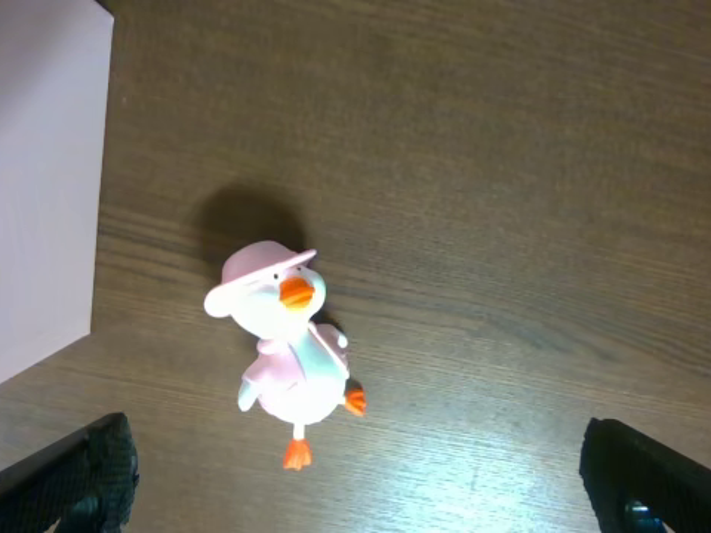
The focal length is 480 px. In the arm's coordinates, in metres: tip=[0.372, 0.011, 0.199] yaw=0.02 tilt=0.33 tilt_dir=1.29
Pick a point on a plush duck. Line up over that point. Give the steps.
Plush duck: pixel (268, 293)
Where the gripper would land: (333, 284)
Offset right in the picture ≈ -0.035 m
Offset up in the picture ≈ 0.003 m
Picture right, in the arm's axes = (cos(yaw), sin(yaw)) = (cos(0.02), sin(0.02)) = (1.000, 0.020)
Picture up, in the arm's axes = (-sin(yaw), cos(yaw)) = (-0.020, 1.000)
Move = offset right × picture right + offset up × picture up = -0.035 × (1.000, 0.020) + 0.003 × (-0.020, 1.000) = (-0.035, 0.002) m
Goal = tip + move = (0.372, 0.011) + (-0.035, 0.002) = (0.337, 0.013) m
Length of the move = √((-0.035)² + 0.002²) = 0.035 m
Lined up before moving (within 0.02 m)? 0.035 ≥ 0.02, so no
